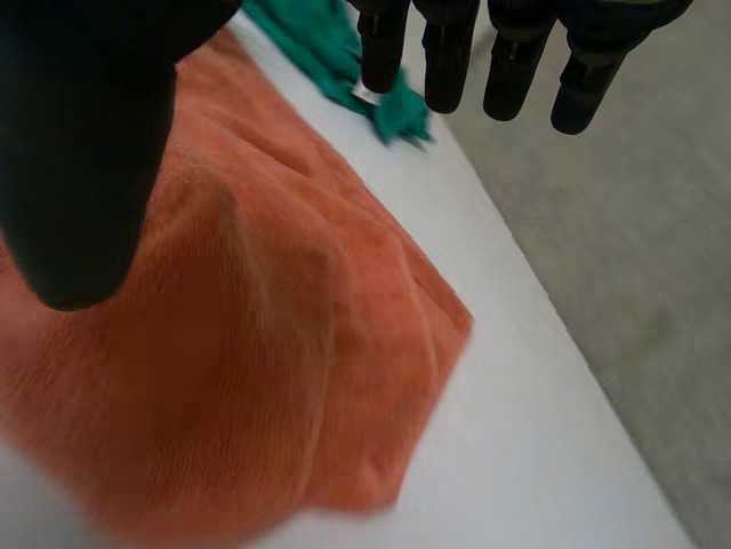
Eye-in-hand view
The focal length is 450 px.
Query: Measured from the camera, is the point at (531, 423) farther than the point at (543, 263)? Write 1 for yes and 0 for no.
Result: 0
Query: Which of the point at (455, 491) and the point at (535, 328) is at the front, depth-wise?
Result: the point at (455, 491)
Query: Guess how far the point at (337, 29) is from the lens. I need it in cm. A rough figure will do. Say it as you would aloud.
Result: fifty-seven centimetres
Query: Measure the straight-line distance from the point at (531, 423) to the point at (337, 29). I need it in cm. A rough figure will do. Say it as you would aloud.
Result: fifty-two centimetres
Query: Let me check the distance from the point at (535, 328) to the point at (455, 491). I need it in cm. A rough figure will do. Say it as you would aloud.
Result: thirty-three centimetres
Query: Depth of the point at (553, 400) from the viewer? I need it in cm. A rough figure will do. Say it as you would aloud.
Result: forty-eight centimetres
